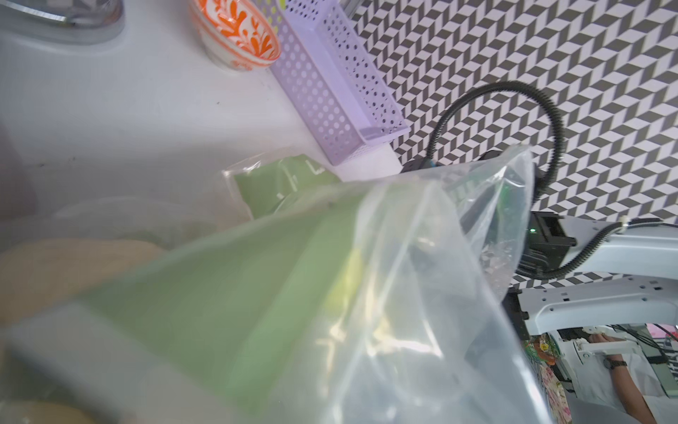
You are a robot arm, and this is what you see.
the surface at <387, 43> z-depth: 621 mm
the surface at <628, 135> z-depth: 489 mm
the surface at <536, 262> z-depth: 307 mm
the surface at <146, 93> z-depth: 248 mm
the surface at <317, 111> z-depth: 390 mm
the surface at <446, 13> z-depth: 548 mm
